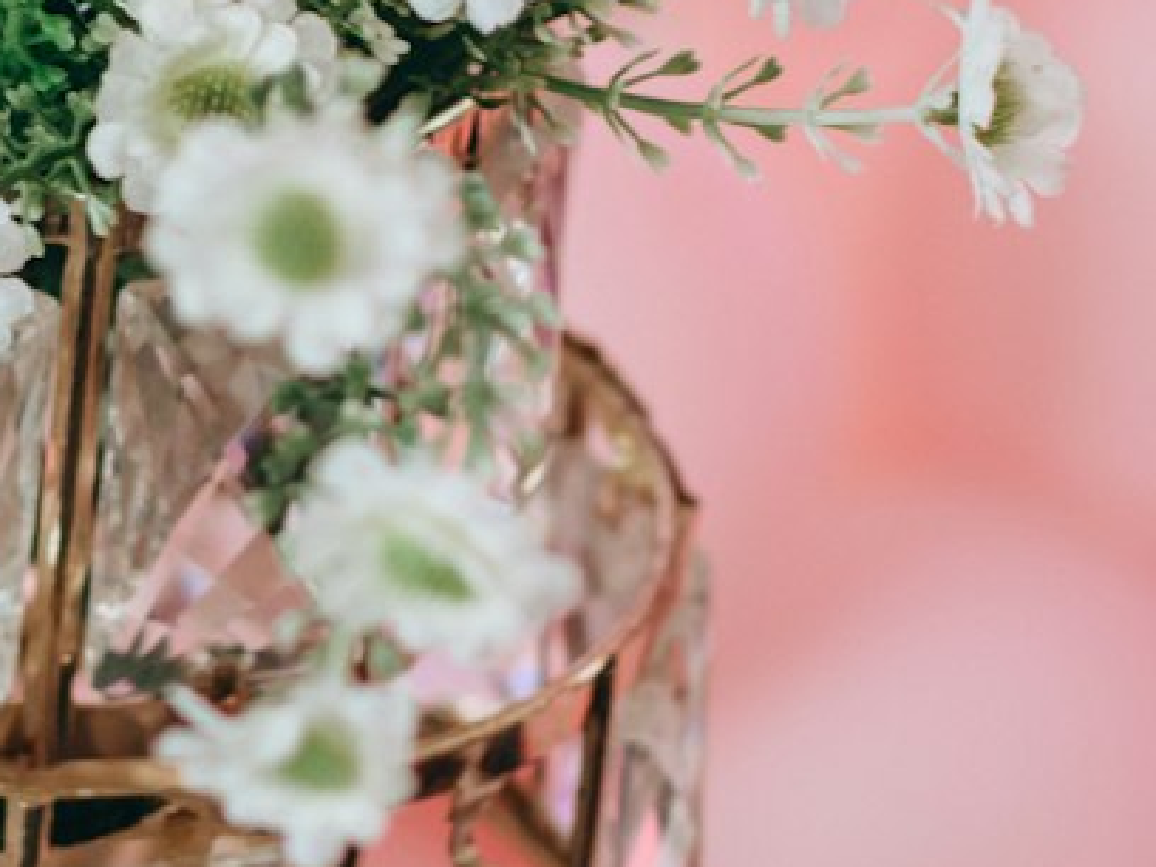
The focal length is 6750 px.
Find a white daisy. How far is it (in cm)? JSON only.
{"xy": [304, 230], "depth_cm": 75.5}
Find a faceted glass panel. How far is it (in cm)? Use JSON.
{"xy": [644, 848], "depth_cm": 90.2}
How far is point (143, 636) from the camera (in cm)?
87.1
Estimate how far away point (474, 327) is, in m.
0.83
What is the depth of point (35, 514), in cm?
86.1
